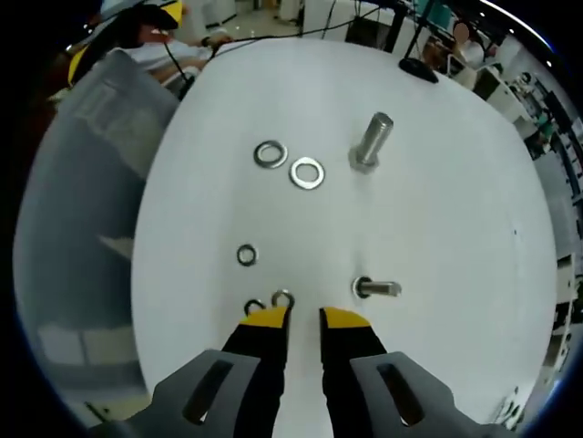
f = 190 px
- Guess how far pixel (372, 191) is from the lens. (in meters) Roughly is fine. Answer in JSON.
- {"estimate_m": 0.18}
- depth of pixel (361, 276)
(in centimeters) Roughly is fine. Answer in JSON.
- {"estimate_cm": 16}
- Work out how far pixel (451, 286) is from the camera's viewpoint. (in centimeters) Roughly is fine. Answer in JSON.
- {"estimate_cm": 15}
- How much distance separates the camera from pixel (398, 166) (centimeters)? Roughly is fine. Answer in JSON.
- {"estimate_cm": 19}
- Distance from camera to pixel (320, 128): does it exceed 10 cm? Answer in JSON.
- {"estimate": true}
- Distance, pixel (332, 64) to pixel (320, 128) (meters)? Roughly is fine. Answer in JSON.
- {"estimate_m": 0.18}
